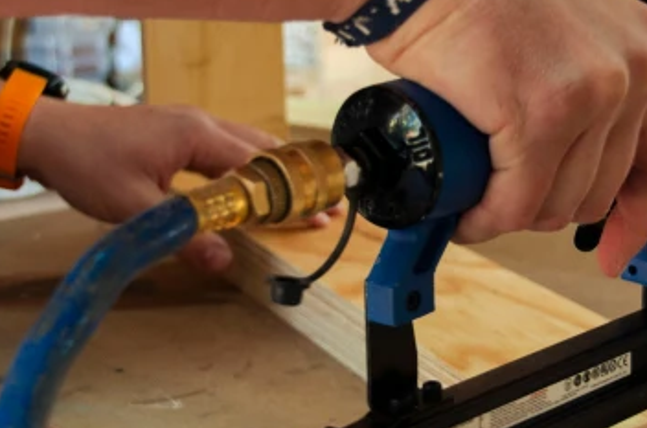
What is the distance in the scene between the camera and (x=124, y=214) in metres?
1.32

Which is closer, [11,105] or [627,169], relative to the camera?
[627,169]

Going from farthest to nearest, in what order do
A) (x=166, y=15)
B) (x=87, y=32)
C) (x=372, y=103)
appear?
(x=87, y=32), (x=372, y=103), (x=166, y=15)

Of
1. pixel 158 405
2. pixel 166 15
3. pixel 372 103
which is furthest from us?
pixel 158 405

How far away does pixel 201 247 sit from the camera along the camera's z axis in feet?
4.34

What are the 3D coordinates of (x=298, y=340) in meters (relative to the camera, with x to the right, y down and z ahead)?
(-0.02, 0.11, 1.21)

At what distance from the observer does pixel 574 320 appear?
1117mm

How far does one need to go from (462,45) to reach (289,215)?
0.11 meters

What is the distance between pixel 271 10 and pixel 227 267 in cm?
73

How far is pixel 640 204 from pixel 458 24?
0.19 m

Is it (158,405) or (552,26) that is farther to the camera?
(158,405)

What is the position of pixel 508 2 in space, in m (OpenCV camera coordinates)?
(0.09, -0.10, 0.67)

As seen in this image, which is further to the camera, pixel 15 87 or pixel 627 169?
pixel 15 87

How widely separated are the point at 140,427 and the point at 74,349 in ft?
1.68

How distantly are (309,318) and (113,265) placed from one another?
2.12 feet

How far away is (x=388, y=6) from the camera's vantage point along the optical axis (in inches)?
26.1

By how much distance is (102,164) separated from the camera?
1.32 meters

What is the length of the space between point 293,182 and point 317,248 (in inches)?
25.2

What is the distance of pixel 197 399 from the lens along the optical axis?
109 centimetres

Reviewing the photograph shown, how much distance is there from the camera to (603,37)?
693 mm

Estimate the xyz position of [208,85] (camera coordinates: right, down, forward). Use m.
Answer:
(-0.12, -0.14, 1.57)

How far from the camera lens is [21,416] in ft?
1.75

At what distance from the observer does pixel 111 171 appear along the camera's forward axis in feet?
4.33
